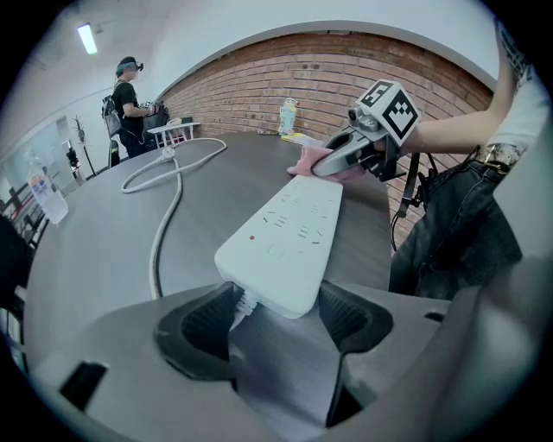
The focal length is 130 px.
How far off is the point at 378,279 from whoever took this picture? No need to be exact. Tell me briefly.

The point at 378,279 is at a depth of 5 in.

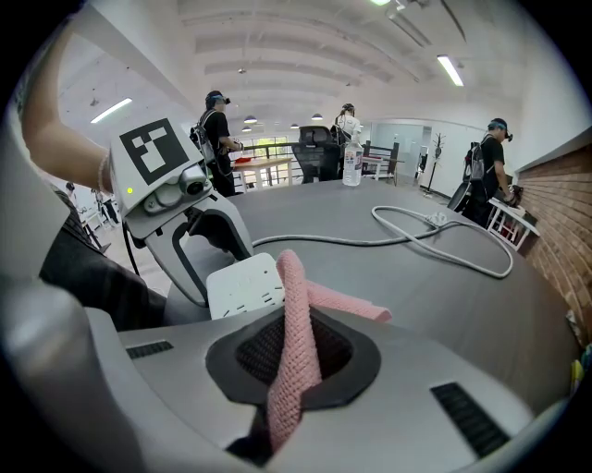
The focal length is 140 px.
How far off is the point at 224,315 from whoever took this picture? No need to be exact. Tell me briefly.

The point at 224,315 is at a depth of 4 in.

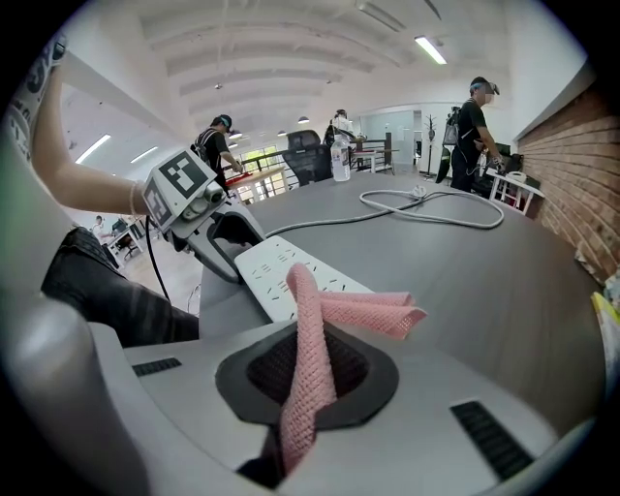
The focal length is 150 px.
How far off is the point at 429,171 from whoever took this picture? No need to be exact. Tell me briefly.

The point at 429,171 is at a depth of 140 in.

